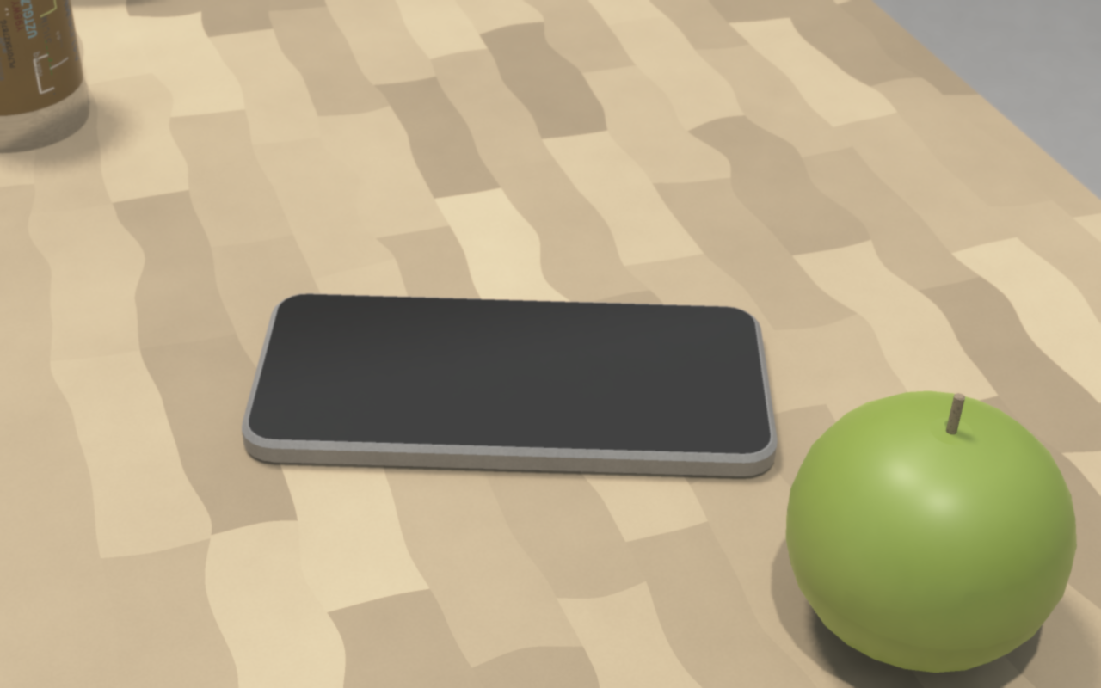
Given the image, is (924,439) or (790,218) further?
(790,218)

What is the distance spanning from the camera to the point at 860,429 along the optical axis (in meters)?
0.37

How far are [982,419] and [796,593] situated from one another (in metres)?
0.07

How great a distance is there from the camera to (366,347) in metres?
0.47

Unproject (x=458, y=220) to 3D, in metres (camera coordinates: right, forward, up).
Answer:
(-0.031, 0.536, 0.042)

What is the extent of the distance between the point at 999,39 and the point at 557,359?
70.34 inches

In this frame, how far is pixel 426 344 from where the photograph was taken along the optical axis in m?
0.47

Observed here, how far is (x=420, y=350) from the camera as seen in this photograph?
0.47 meters

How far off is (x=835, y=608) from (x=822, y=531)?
19 millimetres

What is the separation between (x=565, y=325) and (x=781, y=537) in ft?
0.33

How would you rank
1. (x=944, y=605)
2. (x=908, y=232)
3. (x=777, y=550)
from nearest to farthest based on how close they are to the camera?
(x=944, y=605) < (x=777, y=550) < (x=908, y=232)

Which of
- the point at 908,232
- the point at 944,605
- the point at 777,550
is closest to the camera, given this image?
the point at 944,605

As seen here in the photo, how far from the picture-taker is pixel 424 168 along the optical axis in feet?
1.84

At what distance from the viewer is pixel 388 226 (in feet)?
1.75

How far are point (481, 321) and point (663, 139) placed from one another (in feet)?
0.46

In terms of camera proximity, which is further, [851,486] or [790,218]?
[790,218]

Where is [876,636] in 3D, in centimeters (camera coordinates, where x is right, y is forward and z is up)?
(7.4, 35.8, -6.7)

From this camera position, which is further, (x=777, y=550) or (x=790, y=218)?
(x=790, y=218)

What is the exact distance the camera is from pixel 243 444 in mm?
439

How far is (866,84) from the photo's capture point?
0.62 m

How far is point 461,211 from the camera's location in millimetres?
541

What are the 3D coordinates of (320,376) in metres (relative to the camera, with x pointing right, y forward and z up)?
(-0.066, 0.454, -0.009)

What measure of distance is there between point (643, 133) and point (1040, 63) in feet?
5.26
